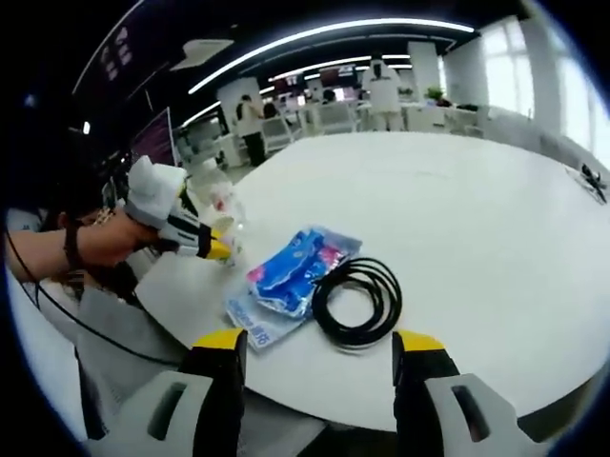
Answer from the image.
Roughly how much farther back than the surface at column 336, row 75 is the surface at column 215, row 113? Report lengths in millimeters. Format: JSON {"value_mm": 1165}
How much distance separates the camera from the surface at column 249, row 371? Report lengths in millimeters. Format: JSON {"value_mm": 199}
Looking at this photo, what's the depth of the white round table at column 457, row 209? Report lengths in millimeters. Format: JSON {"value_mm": 343}
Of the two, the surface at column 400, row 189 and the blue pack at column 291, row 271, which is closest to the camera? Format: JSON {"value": "blue pack at column 291, row 271"}
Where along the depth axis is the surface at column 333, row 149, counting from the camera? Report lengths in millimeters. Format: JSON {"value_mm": 821}
